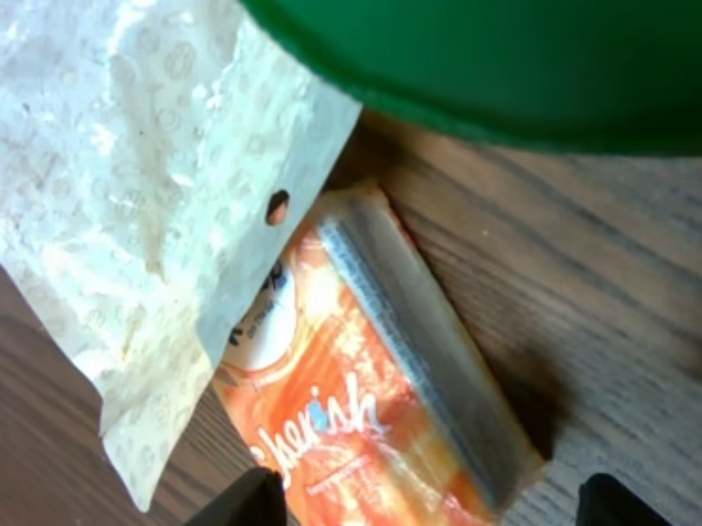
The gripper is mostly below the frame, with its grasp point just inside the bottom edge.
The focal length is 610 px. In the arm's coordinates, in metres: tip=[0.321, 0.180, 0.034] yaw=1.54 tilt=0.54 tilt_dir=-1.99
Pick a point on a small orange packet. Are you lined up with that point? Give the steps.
Small orange packet: pixel (376, 411)
Going straight down, the gripper lands at: (533, 400)
Error right in the picture ≈ -0.021 m
Error up in the picture ≈ 0.004 m
Picture right, in the arm's axes = (cos(yaw), sin(yaw)) = (cos(1.54), sin(1.54)) = (0.031, 1.000)
Picture up, in the arm's axes = (-sin(yaw), cos(yaw)) = (-1.000, 0.031)
Move = error right × picture right + error up × picture up = -0.021 × (0.031, 1.000) + 0.004 × (-1.000, 0.031) = (-0.005, -0.021) m
Target = tip + move = (0.321, 0.180) + (-0.005, -0.021) = (0.316, 0.159) m
Length of the move = √((-0.005)² + (-0.021)²) = 0.022 m
Lined up (within 0.02 m)? 0.022 ≥ 0.02, so no
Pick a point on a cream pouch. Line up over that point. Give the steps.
Cream pouch: pixel (85, 166)
Going straight down, the gripper lands at: (533, 400)
Error right in the picture ≈ -0.107 m
Error up in the picture ≈ 0.048 m
Picture right, in the arm's axes = (cos(yaw), sin(yaw)) = (cos(1.54), sin(1.54)) = (0.031, 1.000)
Picture up, in the arm's axes = (-sin(yaw), cos(yaw)) = (-1.000, 0.031)
Move = error right × picture right + error up × picture up = -0.107 × (0.031, 1.000) + 0.048 × (-1.000, 0.031) = (-0.051, -0.106) m
Target = tip + move = (0.321, 0.180) + (-0.051, -0.106) = (0.270, 0.074) m
Length of the move = √((-0.051)² + (-0.106)²) = 0.118 m
Lined up before the move (within 0.02 m)? 0.118 ≥ 0.02, so no
